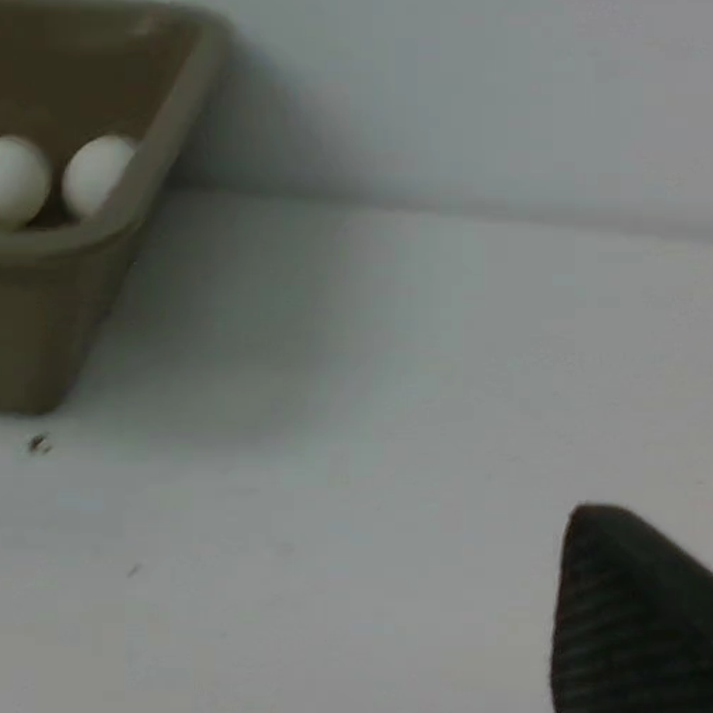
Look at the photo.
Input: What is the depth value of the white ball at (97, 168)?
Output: 0.580 meters
